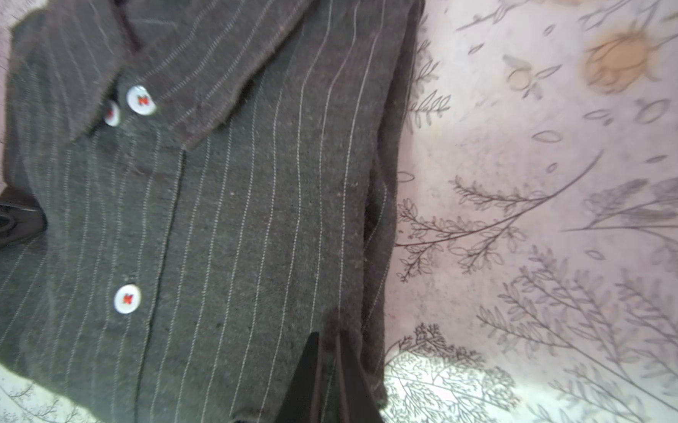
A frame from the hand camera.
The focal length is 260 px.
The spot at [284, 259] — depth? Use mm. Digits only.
115
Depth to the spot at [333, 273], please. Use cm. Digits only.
11.3
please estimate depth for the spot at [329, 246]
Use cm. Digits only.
11.4
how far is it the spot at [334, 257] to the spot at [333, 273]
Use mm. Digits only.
7
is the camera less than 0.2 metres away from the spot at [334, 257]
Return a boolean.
true
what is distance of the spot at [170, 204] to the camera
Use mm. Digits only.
117
